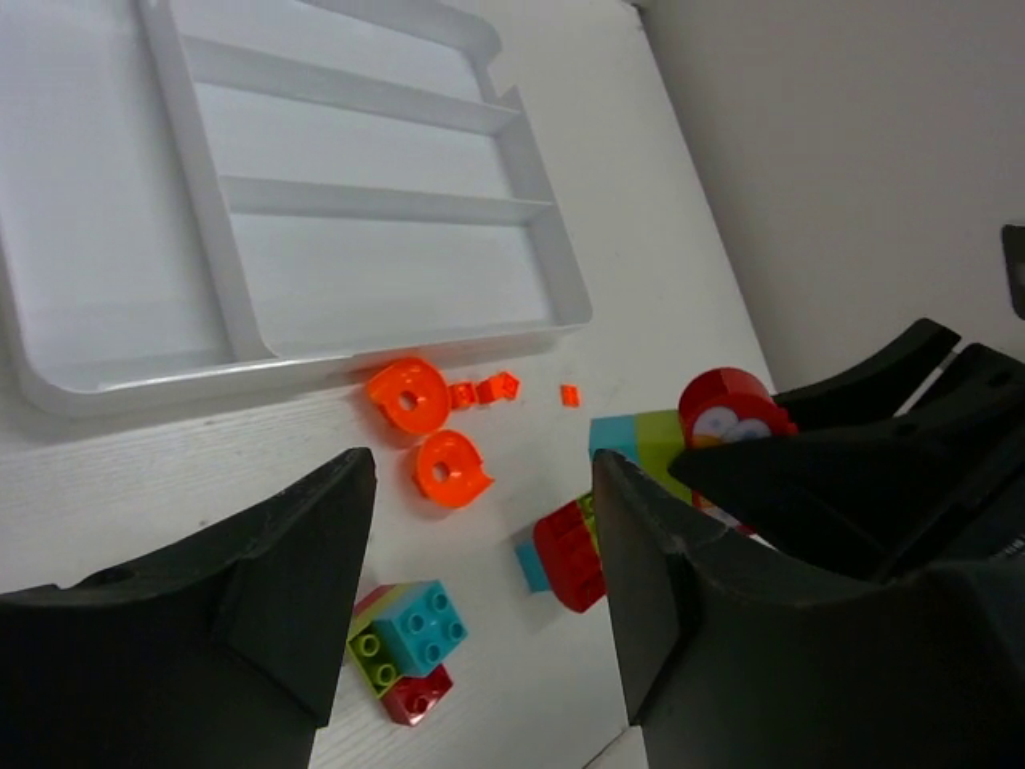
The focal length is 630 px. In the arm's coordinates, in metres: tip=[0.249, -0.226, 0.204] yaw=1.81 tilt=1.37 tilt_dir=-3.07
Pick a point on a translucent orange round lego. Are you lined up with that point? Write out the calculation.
Translucent orange round lego: pixel (407, 391)
Going straight down, the gripper lands at: (229, 564)
Offset right in the image ~ 0.082 m
Offset up in the image ~ 0.109 m
Image right, in the arm's axes = (cos(yaw), sin(yaw)) = (cos(1.81), sin(1.81)) = (-0.237, 0.972)
Image up, in the arm's axes = (-sin(yaw), cos(yaw)) = (-0.972, -0.237)
Move = offset right * image right + offset up * image up = 0.082 * (-0.237, 0.972) + 0.109 * (-0.972, -0.237) = (-0.125, 0.054) m
Target = tip + move = (0.249, -0.226) + (-0.125, 0.054) = (0.124, -0.172) m
Distance to move = sqrt((-0.125)**2 + 0.054**2) = 0.136 m
Lined up (within 0.02 m)? 0.136 >= 0.02, so no
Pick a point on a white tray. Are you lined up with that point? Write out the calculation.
White tray: pixel (261, 193)
Going straight down, the gripper lands at: (229, 564)
Offset right in the image ~ -0.025 m (measured in the arm's xy plane; from this camera angle, the point appears right of the landing spot)
Offset up in the image ~ 0.190 m
Image right, in the arm's axes = (cos(yaw), sin(yaw)) = (cos(1.81), sin(1.81)) = (-0.237, 0.972)
Image up, in the arm's axes = (-sin(yaw), cos(yaw)) = (-0.972, -0.237)
Move = offset right * image right + offset up * image up = -0.025 * (-0.237, 0.972) + 0.190 * (-0.972, -0.237) = (-0.179, -0.069) m
Target = tip + move = (0.249, -0.226) + (-0.179, -0.069) = (0.070, -0.295) m
Distance to move = sqrt((-0.179)**2 + (-0.069)**2) = 0.192 m
Lined up (within 0.02 m)? 0.192 >= 0.02, so no
